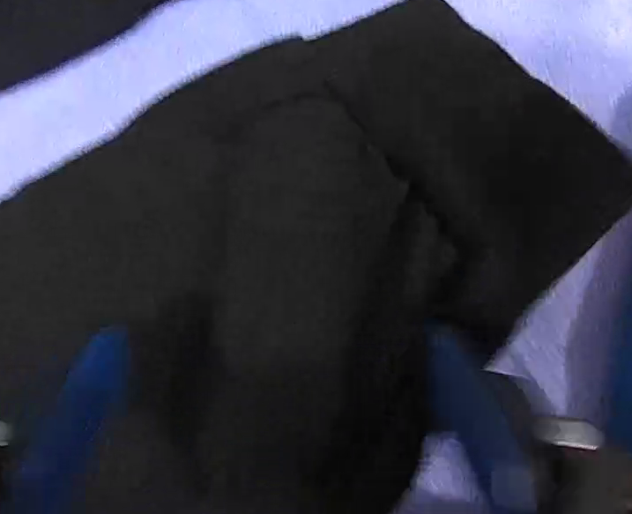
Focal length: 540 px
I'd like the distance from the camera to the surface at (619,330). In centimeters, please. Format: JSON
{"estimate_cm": 12}

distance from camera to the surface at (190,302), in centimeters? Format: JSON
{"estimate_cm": 14}

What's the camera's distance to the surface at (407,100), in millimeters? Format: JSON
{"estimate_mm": 136}

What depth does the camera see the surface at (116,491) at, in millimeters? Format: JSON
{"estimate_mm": 126}

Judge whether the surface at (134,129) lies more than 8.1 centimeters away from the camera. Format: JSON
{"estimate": true}

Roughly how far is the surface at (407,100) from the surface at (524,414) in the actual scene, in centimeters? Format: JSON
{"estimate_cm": 9}

